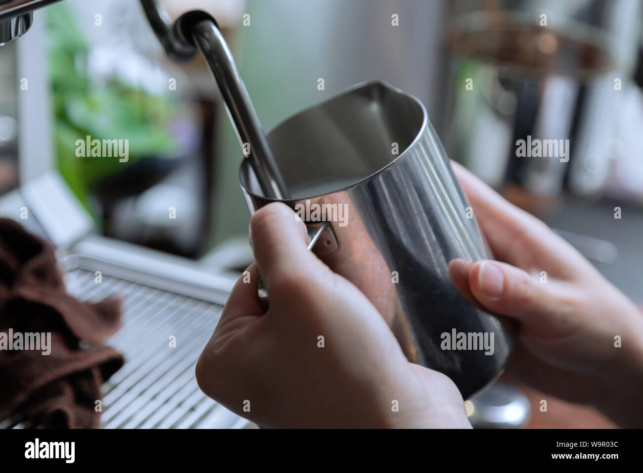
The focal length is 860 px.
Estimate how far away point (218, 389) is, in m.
0.32
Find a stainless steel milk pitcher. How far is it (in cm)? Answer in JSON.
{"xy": [391, 223], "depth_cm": 30.6}
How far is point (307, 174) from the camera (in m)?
0.38
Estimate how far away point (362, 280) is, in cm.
31.3
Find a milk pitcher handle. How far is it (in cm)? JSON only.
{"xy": [315, 245], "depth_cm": 31.1}
